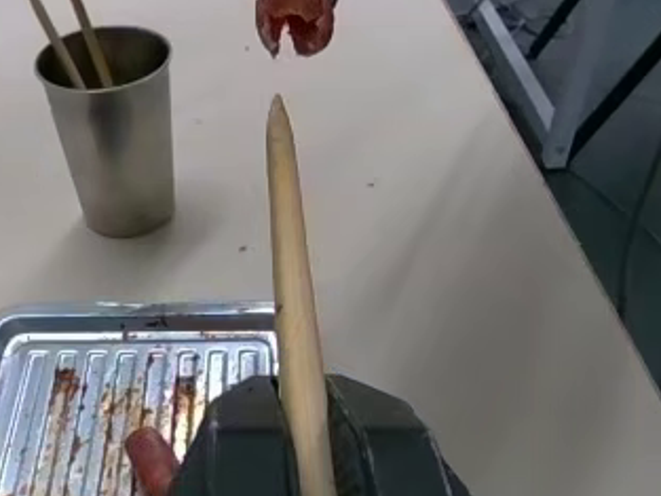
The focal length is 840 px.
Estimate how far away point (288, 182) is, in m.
0.139
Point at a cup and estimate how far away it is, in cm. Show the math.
Position in the image: (115, 129)
Endpoints: (64, 149), (170, 114)
Apparent span = √((170 - 64)² + (149 - 114)²) = 112 px
Actual span ≈ 5.1 cm
Distance from the camera = focal length · actual span / apparent span = 840 · 5.1 / 112 = 38.2 cm
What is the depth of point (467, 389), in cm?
32.8
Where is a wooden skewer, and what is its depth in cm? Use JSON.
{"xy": [311, 410], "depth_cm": 8.5}
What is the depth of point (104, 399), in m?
0.328
